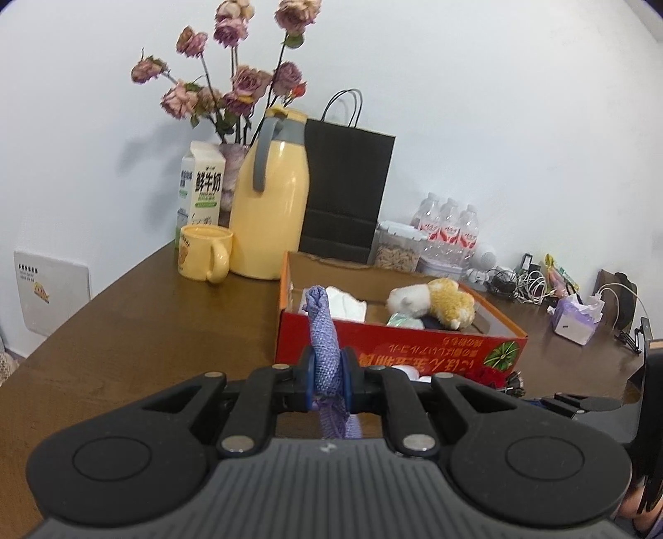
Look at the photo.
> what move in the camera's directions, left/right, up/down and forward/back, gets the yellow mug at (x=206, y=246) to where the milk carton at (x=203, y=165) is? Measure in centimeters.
left by 4.9 centimeters; up by 16.9 centimeters; forward by 7.6 centimeters
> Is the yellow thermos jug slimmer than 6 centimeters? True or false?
false
